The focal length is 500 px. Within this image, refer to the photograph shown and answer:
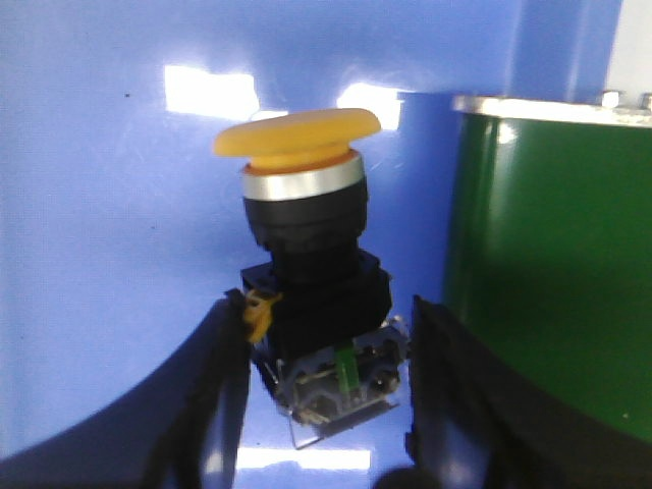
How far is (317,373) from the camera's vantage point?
12.4 cm

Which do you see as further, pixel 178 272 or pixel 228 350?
pixel 178 272

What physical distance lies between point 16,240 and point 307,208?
0.555 ft

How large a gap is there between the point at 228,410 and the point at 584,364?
12.4cm

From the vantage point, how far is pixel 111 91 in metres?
0.204

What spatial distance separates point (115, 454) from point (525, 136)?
13.0 centimetres

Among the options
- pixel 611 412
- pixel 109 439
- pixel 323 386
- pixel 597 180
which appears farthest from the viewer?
pixel 611 412

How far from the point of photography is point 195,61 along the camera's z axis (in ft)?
0.661

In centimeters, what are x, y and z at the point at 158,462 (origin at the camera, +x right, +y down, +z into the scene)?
(-2.1, 3.0, 6.4)

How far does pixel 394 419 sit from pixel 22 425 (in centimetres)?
17.9

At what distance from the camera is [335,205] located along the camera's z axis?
0.374ft

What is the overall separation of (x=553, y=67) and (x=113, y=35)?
0.174 metres

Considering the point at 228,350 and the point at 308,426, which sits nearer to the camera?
the point at 228,350

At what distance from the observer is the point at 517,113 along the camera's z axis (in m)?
0.146

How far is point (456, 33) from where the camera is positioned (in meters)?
0.197

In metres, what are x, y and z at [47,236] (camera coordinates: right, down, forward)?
(-0.122, 0.007, 0.220)

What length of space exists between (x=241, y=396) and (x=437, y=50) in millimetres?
151

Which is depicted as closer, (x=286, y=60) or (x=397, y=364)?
(x=397, y=364)

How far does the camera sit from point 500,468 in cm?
7.4

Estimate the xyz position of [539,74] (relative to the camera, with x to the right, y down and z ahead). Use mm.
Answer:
(84, -58, 199)

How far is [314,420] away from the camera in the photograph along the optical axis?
125 millimetres

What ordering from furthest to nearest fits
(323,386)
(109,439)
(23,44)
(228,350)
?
(23,44)
(323,386)
(228,350)
(109,439)

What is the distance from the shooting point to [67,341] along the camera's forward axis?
0.233 m
